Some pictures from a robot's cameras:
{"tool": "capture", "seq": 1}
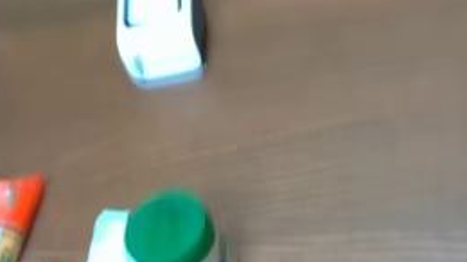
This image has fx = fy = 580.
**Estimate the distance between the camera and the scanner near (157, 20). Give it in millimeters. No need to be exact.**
It's about 635 mm away.

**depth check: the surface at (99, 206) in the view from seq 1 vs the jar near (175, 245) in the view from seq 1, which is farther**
the surface at (99, 206) in the view from seq 1

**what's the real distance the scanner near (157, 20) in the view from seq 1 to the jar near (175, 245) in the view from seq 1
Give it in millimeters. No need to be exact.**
They're about 296 mm apart.

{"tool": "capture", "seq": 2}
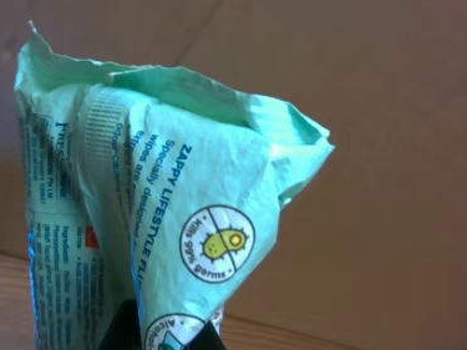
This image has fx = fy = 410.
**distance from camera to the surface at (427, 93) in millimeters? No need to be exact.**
It's roughly 307 mm from the lens.

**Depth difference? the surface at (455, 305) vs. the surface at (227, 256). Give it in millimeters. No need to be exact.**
458 mm more distance.

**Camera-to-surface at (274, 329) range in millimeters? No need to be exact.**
Roughly 537 mm.

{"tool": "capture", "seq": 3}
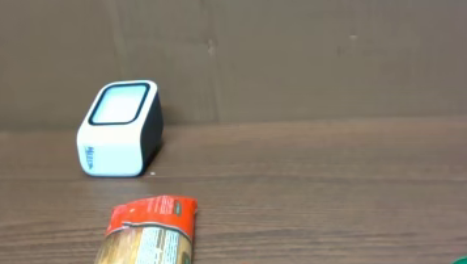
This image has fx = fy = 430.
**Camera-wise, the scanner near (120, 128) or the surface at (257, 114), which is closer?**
The scanner near (120, 128) is closer to the camera.

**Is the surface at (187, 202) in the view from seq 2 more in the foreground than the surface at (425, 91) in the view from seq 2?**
yes

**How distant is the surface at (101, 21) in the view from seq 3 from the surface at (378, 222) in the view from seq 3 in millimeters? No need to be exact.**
I'd say 473 mm.

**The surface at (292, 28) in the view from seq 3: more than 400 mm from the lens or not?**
yes

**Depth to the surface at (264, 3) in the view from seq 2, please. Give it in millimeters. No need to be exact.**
I'd estimate 250 mm.

